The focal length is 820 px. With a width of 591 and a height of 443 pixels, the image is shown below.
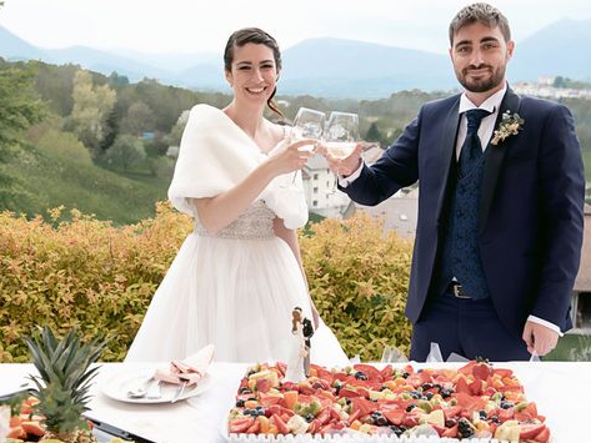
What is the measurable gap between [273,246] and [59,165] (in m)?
3.14

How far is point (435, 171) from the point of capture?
2.99 m

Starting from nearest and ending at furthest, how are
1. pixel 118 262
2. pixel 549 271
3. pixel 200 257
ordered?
pixel 549 271, pixel 200 257, pixel 118 262

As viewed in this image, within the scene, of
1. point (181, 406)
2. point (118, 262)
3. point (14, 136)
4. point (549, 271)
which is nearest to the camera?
point (181, 406)

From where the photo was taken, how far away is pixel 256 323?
3306mm

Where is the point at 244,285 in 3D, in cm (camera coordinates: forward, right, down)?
(332, -21, 26)

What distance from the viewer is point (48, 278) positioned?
14.1 feet

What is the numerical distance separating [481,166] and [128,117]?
151 inches

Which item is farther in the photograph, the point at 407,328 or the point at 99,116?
the point at 99,116

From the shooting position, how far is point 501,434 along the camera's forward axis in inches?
67.8

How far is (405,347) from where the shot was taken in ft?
15.1

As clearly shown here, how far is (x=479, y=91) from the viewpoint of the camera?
2.90 meters

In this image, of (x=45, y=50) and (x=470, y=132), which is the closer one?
(x=470, y=132)

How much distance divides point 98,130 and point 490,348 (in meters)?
4.05

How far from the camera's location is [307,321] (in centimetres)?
206

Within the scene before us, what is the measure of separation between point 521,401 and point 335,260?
2.68 meters

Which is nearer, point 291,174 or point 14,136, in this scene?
point 291,174

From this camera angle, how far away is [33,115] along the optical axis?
5.88m

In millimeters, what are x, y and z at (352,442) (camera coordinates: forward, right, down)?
(1701, 119, 459)

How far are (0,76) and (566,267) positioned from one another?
14.5ft

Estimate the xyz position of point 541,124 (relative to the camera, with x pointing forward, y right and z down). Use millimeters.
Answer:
(2856, 855, -339)

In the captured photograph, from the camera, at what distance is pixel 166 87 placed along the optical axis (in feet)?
20.5

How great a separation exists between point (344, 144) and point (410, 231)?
319 centimetres
